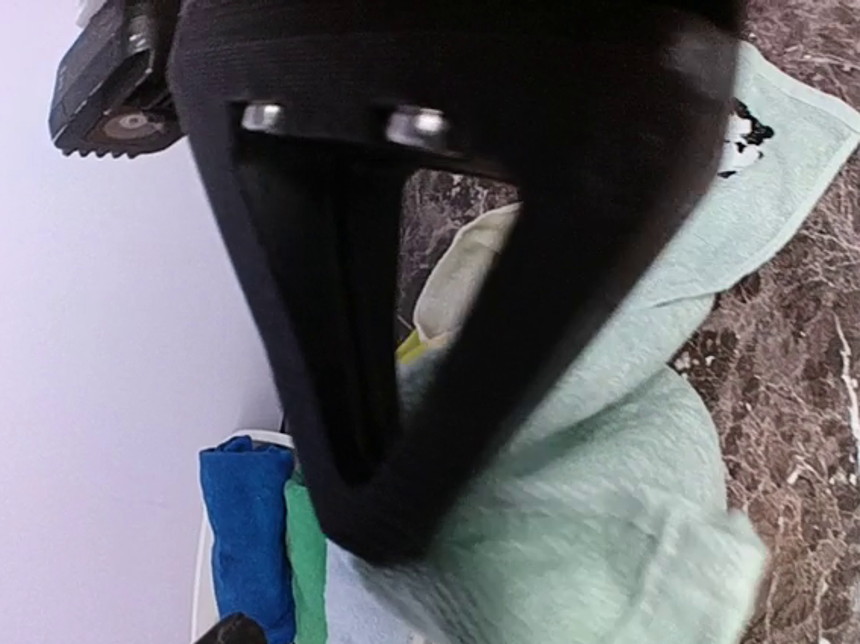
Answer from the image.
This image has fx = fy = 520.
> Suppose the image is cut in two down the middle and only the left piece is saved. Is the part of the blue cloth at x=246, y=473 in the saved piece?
Yes.
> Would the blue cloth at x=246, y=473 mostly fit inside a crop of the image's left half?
Yes.
